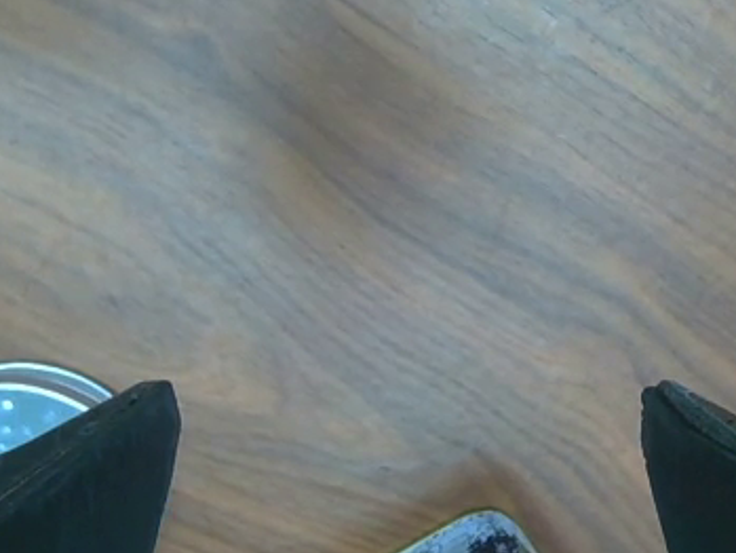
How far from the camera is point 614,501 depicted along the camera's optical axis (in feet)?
0.938

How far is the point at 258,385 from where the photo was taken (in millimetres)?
272

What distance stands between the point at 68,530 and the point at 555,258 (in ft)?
0.603

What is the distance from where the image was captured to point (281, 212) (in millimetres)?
254

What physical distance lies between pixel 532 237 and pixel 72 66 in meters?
0.144

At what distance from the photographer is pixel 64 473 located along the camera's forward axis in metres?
0.105

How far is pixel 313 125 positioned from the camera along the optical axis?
24.5 cm

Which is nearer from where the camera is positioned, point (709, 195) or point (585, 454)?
point (709, 195)

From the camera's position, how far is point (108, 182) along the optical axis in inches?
9.90

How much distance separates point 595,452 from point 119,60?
0.643 feet

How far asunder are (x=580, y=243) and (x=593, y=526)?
105 mm

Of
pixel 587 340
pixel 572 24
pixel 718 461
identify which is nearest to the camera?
pixel 718 461

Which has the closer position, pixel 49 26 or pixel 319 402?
pixel 49 26

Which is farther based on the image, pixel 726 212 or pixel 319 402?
pixel 319 402

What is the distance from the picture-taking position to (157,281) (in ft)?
0.857

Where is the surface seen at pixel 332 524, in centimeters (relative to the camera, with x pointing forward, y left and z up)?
(28.9, 1.2, -8.7)

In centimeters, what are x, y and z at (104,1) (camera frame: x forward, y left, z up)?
(23.5, 7.3, 7.6)

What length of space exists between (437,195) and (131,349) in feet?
0.357

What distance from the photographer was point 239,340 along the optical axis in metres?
0.267

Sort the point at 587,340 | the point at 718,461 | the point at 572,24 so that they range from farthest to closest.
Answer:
the point at 587,340 > the point at 572,24 > the point at 718,461

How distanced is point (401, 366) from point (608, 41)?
4.63 inches

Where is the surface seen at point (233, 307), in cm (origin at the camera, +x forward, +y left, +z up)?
(26.4, 4.2, -1.0)

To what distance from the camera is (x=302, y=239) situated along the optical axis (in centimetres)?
25.7
